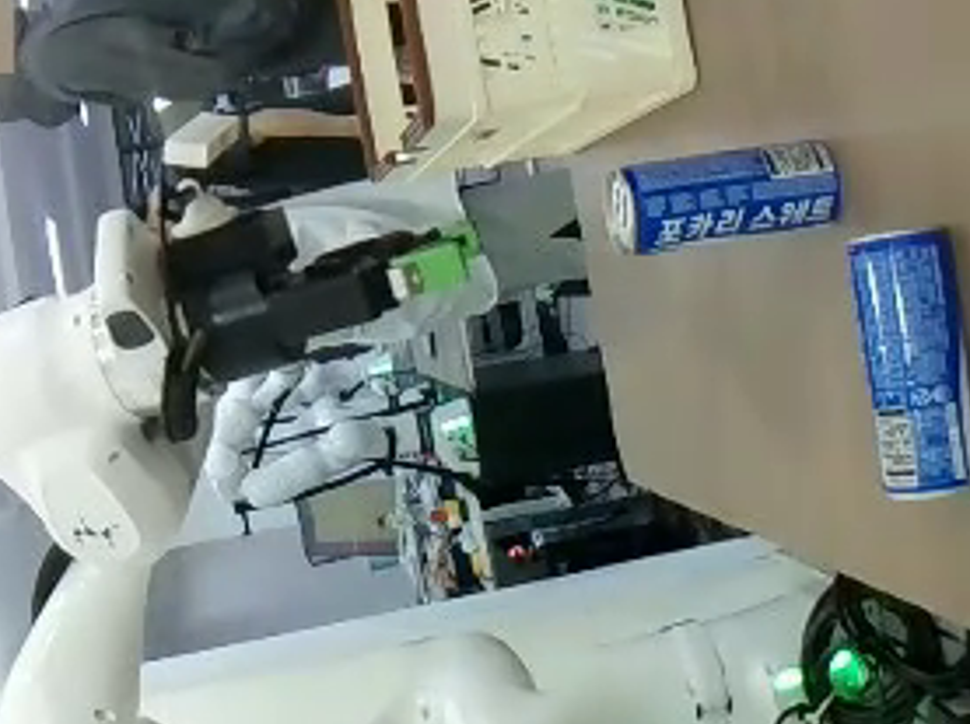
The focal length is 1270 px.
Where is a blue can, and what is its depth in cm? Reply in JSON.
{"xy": [898, 271], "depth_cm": 61.0}
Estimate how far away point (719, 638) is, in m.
1.14
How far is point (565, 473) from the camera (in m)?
2.74
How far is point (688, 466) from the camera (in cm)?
111.0
